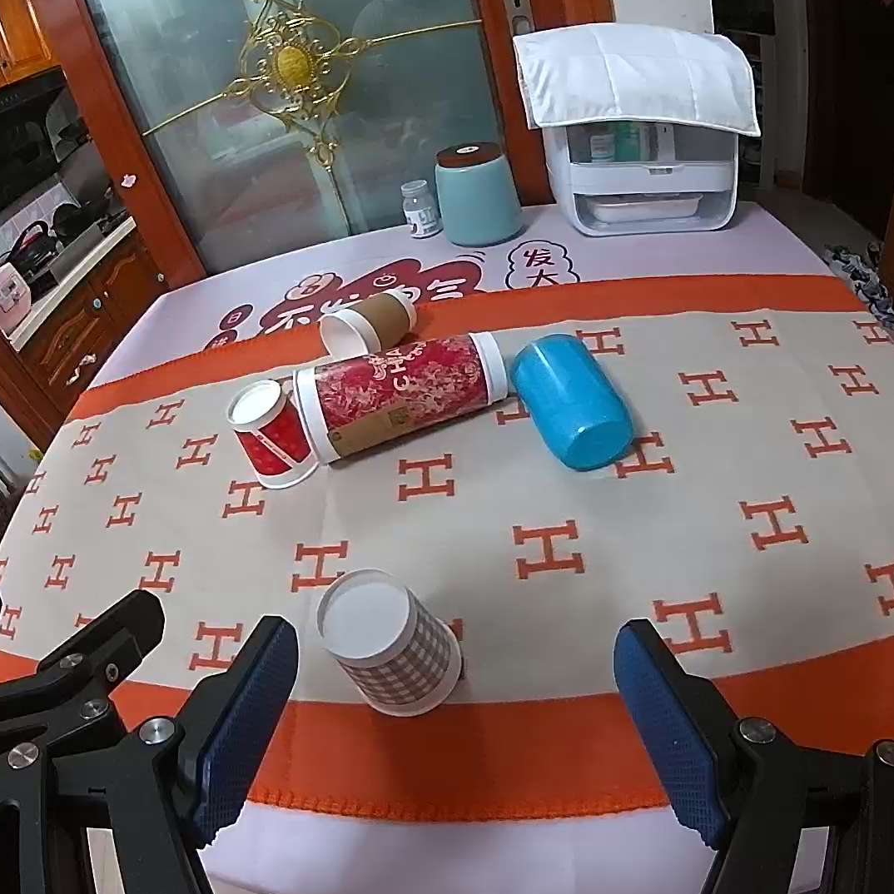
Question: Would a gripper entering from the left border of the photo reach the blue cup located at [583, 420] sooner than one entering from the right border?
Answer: no

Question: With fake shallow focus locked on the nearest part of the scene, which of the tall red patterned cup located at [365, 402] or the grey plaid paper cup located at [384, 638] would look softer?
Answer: the tall red patterned cup

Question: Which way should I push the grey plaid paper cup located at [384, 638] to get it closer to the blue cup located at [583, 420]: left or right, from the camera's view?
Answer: right

